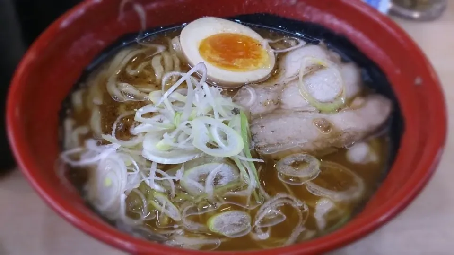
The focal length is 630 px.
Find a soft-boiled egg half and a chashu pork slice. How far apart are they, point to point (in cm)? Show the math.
Soft-boiled egg half: pixel (227, 51), depth ≈ 33.7 cm
Chashu pork slice: pixel (318, 128), depth ≈ 30.9 cm
Offset across the image ≈ 6.1 cm
Depth offset = 33.7 − 30.9 = 2.8 cm
Total distance = √(offset across the image² + depth offset²) = √(6.1² + 2.8²) = 6.7 cm
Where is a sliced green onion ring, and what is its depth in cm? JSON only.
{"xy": [338, 194], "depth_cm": 29.3}
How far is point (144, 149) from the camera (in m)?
0.288
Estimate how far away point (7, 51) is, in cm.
29.3
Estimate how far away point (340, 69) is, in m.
0.332
